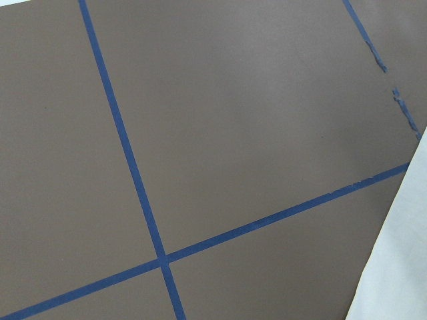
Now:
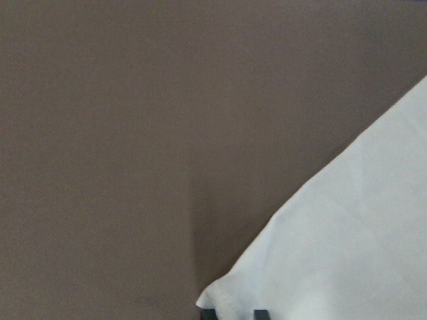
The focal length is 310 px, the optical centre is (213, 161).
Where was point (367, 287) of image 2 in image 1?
[405, 306]
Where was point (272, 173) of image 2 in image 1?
[348, 272]
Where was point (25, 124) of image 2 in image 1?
[256, 287]
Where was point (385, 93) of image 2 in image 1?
[376, 223]
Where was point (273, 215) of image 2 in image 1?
[355, 289]
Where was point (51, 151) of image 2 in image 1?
[268, 294]
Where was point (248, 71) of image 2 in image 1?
[323, 235]
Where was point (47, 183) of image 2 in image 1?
[271, 307]
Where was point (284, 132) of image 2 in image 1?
[346, 254]
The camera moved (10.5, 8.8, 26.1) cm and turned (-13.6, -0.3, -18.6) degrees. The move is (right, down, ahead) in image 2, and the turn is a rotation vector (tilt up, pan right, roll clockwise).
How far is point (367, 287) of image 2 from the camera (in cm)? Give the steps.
Same point in image 1: (405, 306)
Lens distortion: small
With the camera's turn undone = (405, 306) rotated by (13.6, 0.3, 18.6) degrees = (349, 273)
Shift in x = 349 - 367 = -18 px
Pixels from centre = 349 - 213 = 136 px
Depth = (focal length · move right - pixels from centre · move ahead) / shift = (310 · 10.5 - 136 · 26.1) / (-18) = (3255 - 3549.6) / (-18) = -294.6 / (-18) = 16.4 cm
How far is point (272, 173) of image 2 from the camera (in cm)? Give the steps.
Same point in image 1: (348, 272)
Lens distortion: small
With the camera's turn undone = (348, 272) rotated by (13.6, 0.3, 18.6) degrees = (312, 230)
Shift in y = 230 - 173 = 57 px
Pixels from centre = 230 - 161 = 69 px
Depth = (focal length · move down - pixels from centre · move ahead) / shift = (310 · 8.8 - 69 · 26.1) / 57 = (2728 - 1800.9) / 57 = 927.1 / 57 = 16.3 cm
